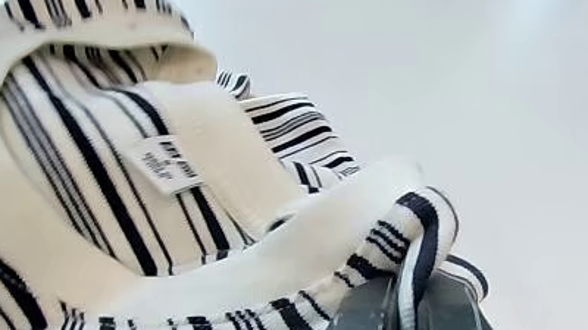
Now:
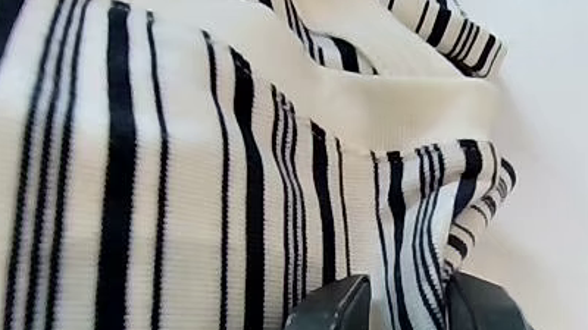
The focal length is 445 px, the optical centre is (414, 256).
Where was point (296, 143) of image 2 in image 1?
moved
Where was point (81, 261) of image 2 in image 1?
moved
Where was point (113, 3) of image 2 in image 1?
moved
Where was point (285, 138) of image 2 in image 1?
moved
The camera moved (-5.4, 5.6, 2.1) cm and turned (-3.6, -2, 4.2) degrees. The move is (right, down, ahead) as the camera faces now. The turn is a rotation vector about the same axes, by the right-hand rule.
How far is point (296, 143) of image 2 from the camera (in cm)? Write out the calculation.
Same point in image 1: it moved, so can't triangulate
Depth ≈ 11.3 cm
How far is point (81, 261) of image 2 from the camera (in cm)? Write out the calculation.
Same point in image 1: it moved, so can't triangulate
Depth ≈ 7.0 cm
